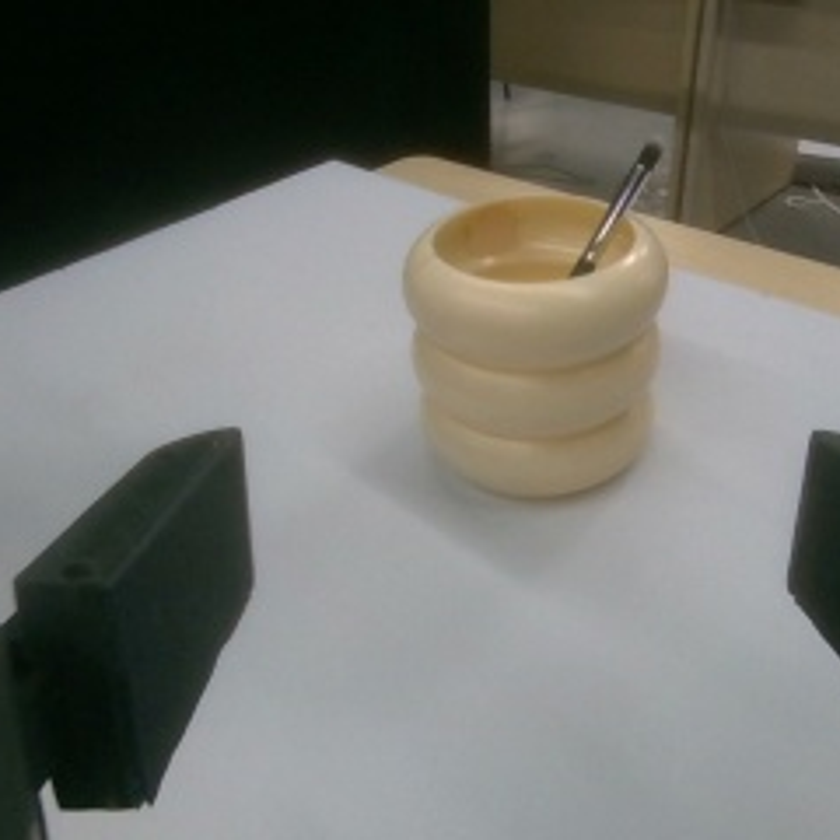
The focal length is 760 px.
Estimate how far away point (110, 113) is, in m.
1.004
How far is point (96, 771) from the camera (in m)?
0.067
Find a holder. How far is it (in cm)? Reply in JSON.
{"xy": [537, 351], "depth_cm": 27.0}
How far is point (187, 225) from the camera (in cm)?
56.8
